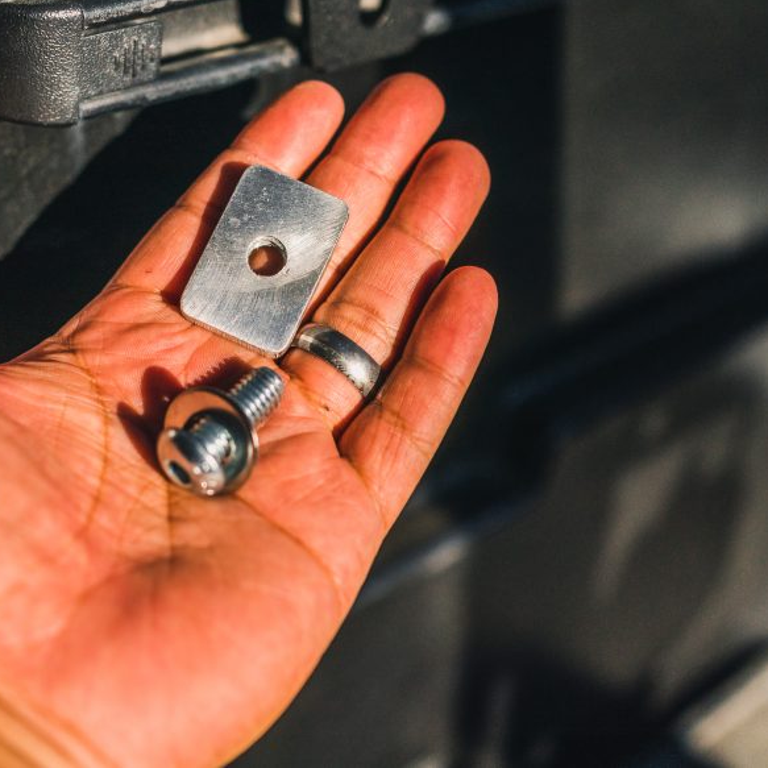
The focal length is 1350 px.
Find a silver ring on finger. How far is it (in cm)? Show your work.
Pixel: (341, 355)
Edges: (302, 327), (377, 382)
Span in pixels = √((377 - 302)² + (382 - 327)²) = 93 px
True span ≈ 2.3 cm
Depth = focal length × true span / span in pixels = 1350 × 2.3 / 93 = 33.4 cm
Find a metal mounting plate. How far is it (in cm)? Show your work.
Pixel: (249, 231)
Edges: (227, 335), (303, 185)
Span in pixels = √((303 - 227)² + (335 - 185)²) = 168 px
True span ≈ 4.2 cm
Depth = focal length × true span / span in pixels = 1350 × 4.2 / 168 = 33.8 cm
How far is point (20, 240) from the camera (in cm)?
31.7
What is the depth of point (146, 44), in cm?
29.7
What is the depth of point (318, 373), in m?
0.33
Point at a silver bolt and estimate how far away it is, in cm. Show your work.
Pixel: (216, 432)
Edges: (173, 481), (273, 372)
Span in pixels = √((273 - 173)² + (481 - 372)²) = 148 px
True span ≈ 3.3 cm
Depth = focal length × true span / span in pixels = 1350 × 3.3 / 148 = 30.1 cm
